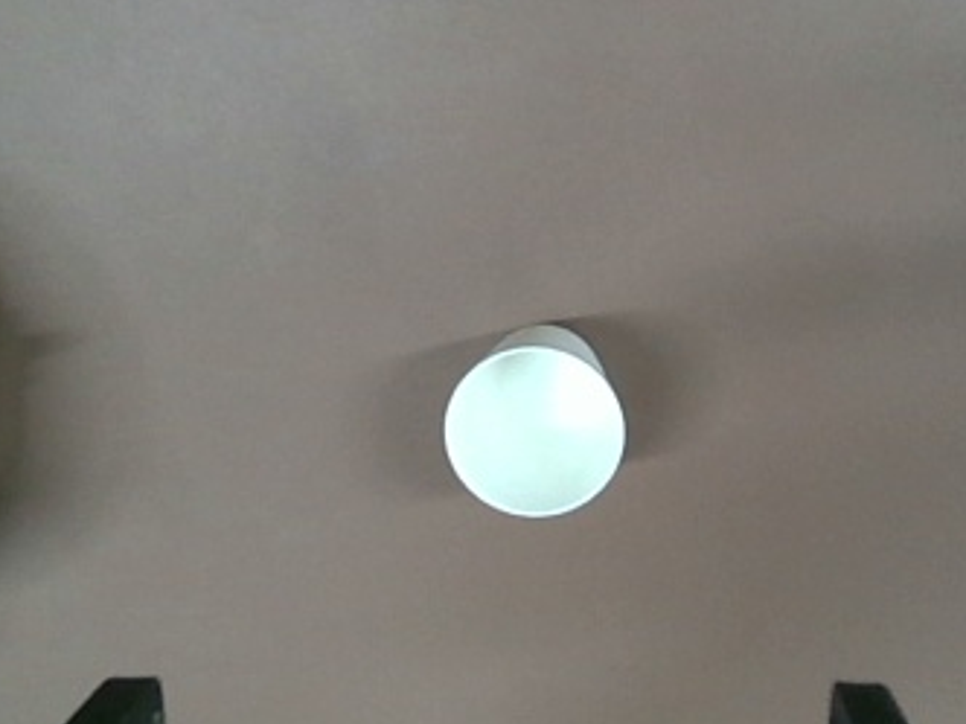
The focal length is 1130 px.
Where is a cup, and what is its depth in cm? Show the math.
Location: (536, 414)
Edges: (472, 492), (600, 365)
Apparent size = √((600 − 472)² + (492 − 365)²) = 180 px
True size ≈ 7.9 cm
Distance from the camera = focal length × true size ÷ apparent size = 1130 × 7.9 ÷ 180 = 49.6 cm
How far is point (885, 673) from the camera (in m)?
0.600
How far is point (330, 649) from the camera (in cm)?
60.0
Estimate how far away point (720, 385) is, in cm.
56.4
